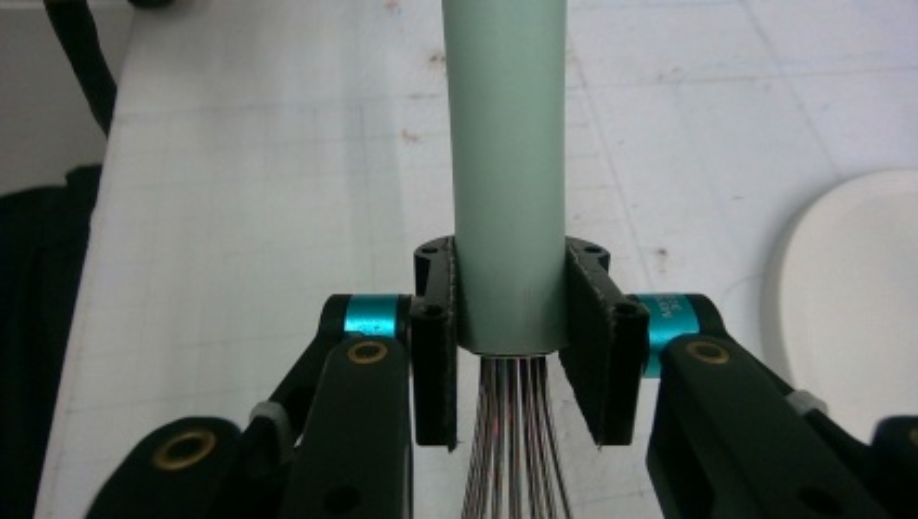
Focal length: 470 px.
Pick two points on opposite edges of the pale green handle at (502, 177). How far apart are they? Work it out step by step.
Real size ≈ 2.2 cm
Opposite edges: (453, 177), (561, 177)
Size in the image = 561 - 453 = 108 px
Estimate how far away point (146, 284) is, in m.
0.196
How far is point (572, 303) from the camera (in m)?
0.096
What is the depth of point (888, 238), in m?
0.217
